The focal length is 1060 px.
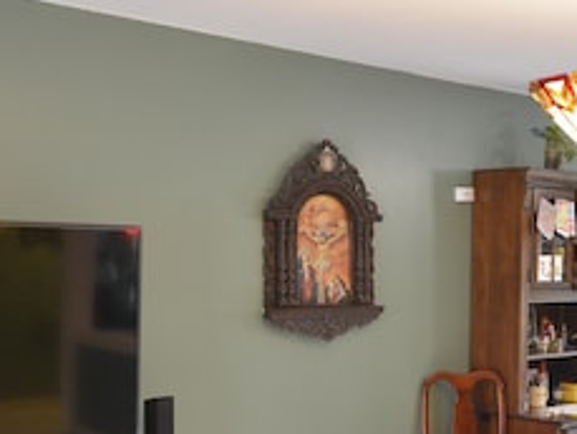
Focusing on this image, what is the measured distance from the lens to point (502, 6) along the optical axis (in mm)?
3746

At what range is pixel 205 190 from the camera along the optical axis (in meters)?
4.39

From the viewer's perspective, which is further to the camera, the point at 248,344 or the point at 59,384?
the point at 248,344

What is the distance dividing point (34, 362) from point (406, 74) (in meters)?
2.42

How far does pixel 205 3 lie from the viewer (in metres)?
3.92

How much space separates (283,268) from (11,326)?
4.51 ft

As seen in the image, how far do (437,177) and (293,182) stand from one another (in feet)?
3.23

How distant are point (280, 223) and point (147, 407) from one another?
44.6 inches

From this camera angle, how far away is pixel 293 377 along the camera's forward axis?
4640mm

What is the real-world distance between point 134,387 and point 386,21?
5.36 ft

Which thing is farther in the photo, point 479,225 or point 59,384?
point 479,225

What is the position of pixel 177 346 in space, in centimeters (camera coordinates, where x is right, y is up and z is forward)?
(-43, -52, 427)

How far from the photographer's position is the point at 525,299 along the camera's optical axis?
522 cm

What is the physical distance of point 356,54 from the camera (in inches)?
187

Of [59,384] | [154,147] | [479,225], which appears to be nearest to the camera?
[59,384]

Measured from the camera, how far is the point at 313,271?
4718mm

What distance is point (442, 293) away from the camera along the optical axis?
208 inches

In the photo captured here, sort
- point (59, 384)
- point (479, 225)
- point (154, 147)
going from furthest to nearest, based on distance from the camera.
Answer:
point (479, 225)
point (154, 147)
point (59, 384)

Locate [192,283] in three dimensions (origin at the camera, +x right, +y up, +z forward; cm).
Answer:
(-38, -27, 432)

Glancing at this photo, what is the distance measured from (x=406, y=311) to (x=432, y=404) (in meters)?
0.52

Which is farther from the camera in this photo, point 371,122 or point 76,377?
point 371,122

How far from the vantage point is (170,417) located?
12.4 feet

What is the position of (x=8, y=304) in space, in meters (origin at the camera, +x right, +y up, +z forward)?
(-0.87, -0.28, 3.48)
